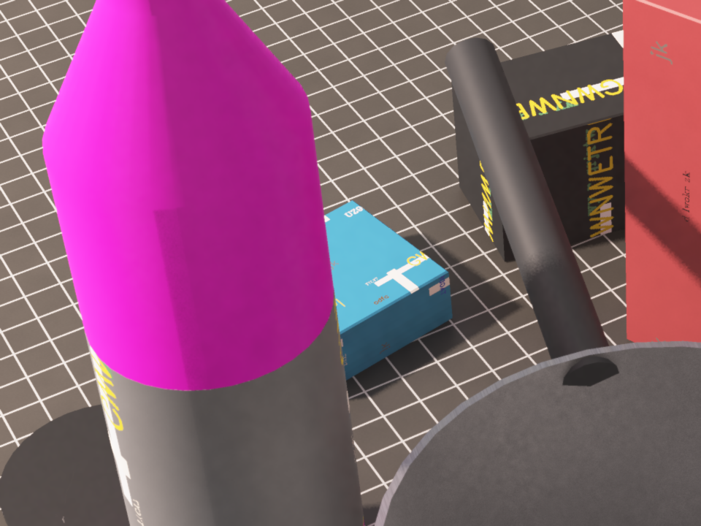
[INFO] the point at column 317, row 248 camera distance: 69.7 cm
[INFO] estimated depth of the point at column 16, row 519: 87.0 cm
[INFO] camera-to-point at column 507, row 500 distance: 77.8 cm
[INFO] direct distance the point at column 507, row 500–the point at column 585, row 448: 3.5 cm
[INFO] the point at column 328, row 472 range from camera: 74.9 cm
